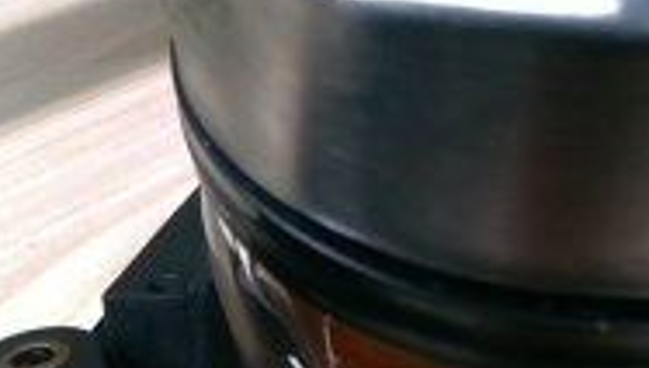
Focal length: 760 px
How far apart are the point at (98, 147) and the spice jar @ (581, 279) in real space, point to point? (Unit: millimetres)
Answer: 197 millimetres
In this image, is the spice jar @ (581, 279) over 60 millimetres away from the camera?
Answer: no
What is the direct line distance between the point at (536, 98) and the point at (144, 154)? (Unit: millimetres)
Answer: 192 millimetres
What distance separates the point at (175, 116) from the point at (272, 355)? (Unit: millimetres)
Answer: 175 millimetres
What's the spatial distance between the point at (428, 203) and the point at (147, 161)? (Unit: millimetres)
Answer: 181 millimetres
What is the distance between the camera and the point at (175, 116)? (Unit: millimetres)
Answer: 235 millimetres
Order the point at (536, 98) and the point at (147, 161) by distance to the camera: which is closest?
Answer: the point at (536, 98)
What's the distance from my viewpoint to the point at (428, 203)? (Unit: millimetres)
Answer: 48 millimetres
